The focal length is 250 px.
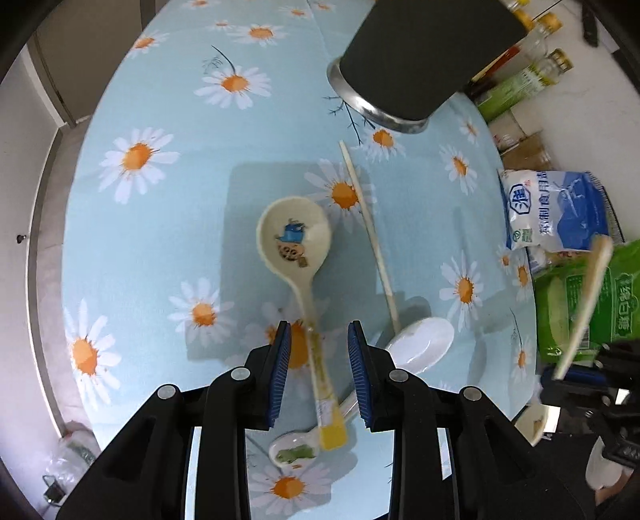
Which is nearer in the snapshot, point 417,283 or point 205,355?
point 205,355

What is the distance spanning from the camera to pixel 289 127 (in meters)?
0.159

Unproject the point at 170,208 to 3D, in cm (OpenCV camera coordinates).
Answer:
(-9.0, -3.5, 12.4)

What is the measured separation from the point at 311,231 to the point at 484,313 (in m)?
0.182

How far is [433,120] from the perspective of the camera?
0.222m

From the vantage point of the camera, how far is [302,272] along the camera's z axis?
14.0 cm

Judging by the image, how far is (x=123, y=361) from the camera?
0.101 meters

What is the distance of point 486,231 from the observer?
0.217 meters

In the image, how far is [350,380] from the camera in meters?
0.144

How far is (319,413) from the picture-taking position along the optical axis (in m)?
0.125

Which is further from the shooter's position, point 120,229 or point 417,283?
point 417,283

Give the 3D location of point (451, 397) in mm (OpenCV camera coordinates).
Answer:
(42, 42, 64)

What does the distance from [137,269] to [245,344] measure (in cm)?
7.7

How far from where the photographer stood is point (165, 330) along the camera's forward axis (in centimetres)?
11.4

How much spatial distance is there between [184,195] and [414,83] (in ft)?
0.618

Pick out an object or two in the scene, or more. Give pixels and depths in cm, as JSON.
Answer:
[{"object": "plain white glossy ceramic spoon", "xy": [423, 339], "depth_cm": 13.9}]

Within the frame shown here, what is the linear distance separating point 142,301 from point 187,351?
38mm

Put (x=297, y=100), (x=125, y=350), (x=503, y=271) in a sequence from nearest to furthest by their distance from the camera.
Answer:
1. (x=125, y=350)
2. (x=297, y=100)
3. (x=503, y=271)
